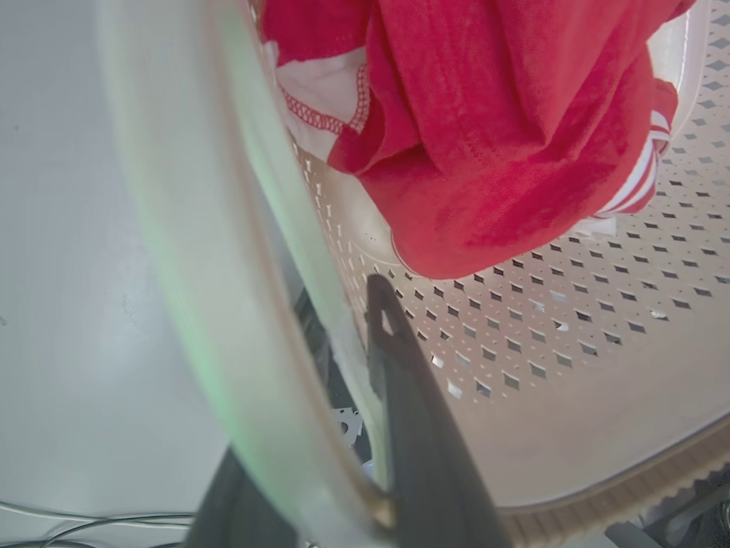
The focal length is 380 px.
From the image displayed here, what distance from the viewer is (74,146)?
13.52 inches

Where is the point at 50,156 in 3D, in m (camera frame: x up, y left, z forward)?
(0.112, 0.301, 0.342)

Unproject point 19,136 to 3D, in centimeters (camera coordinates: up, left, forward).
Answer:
(12.8, 32.2, 32.9)

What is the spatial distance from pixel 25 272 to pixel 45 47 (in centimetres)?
22.1

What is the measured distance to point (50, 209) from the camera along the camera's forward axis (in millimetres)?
359

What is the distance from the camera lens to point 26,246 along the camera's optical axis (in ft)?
1.203

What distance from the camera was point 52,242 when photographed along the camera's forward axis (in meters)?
0.364

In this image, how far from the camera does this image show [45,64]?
31.1 centimetres

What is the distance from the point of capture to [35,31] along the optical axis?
299 millimetres

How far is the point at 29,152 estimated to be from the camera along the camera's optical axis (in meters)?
0.337

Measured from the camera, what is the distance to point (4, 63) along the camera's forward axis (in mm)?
302

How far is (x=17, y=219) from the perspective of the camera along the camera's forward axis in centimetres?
35.7

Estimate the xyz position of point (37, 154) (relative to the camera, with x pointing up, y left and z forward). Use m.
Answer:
(0.114, 0.312, 0.339)
